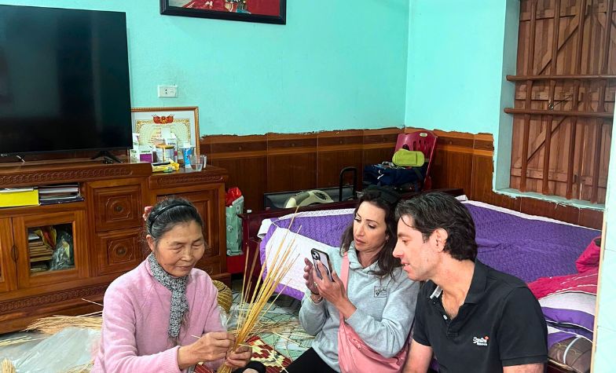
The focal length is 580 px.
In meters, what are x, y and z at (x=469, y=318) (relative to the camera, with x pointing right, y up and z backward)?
(0.45, -0.37, -1.62)

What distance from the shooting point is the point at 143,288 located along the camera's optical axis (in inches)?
69.2

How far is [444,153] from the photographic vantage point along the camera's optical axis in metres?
4.86

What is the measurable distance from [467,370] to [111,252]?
2523 millimetres

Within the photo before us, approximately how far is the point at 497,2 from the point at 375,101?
4.21ft

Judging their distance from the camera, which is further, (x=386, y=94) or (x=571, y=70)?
(x=386, y=94)

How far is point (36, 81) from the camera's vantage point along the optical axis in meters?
3.45

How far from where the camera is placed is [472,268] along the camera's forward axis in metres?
1.66

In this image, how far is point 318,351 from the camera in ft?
7.37

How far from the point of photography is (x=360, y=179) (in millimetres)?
5070

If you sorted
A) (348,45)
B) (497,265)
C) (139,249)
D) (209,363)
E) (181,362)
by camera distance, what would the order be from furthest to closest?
(348,45), (139,249), (497,265), (209,363), (181,362)

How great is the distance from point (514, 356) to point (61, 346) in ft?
7.88

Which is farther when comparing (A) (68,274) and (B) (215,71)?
(B) (215,71)

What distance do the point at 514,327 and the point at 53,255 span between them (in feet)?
9.21

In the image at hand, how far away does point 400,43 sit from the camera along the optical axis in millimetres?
5109

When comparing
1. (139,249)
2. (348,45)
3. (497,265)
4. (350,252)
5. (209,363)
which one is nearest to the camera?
(209,363)

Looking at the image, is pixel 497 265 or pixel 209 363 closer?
pixel 209 363

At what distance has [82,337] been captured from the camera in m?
3.05

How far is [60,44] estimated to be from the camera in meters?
3.50

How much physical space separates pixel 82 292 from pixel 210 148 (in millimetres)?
1369

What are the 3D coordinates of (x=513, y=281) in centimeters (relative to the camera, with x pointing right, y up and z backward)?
(57, -26, -159)

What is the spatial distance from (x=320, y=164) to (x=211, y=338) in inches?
131

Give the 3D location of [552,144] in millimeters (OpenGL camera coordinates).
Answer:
(1737, 301, -4102)
